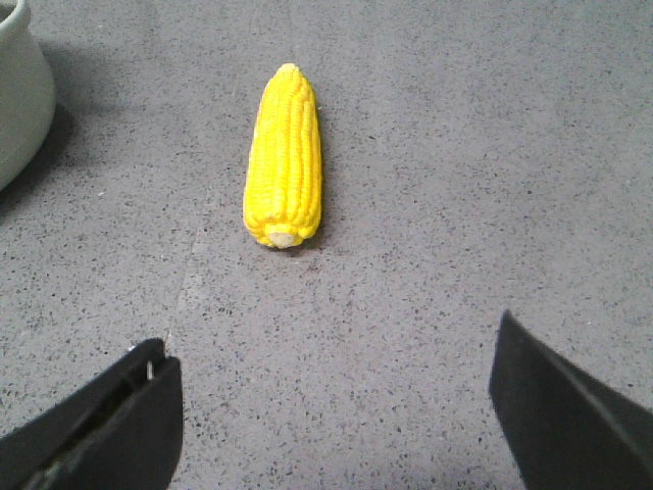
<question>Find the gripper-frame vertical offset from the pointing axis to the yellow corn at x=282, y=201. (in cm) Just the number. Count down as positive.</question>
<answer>2.0</answer>
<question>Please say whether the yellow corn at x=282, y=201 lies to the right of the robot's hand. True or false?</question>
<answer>False.</answer>
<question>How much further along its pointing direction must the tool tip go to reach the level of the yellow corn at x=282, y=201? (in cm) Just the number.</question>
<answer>20.1</answer>
